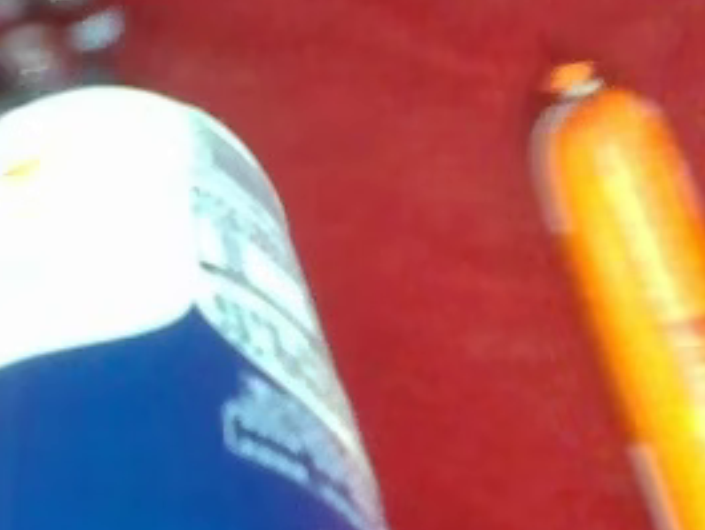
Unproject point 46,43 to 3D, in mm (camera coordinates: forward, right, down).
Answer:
(367, -68, -49)

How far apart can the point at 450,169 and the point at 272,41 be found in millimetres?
54

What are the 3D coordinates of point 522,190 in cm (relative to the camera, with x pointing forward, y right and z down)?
(39.7, 4.0, -1.7)

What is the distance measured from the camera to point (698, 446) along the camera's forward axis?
1.189 feet

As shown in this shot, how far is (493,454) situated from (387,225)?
0.202 feet

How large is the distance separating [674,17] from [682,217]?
0.051 m

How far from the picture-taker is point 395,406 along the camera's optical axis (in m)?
0.404

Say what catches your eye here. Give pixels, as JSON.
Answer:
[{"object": "bottle", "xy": [105, 523]}]

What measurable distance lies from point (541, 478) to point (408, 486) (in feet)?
0.107

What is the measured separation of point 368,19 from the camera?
404 millimetres

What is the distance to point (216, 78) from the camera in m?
0.411

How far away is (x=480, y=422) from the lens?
40.0cm

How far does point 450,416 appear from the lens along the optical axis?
0.401m

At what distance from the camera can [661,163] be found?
0.368m

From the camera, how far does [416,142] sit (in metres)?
0.402
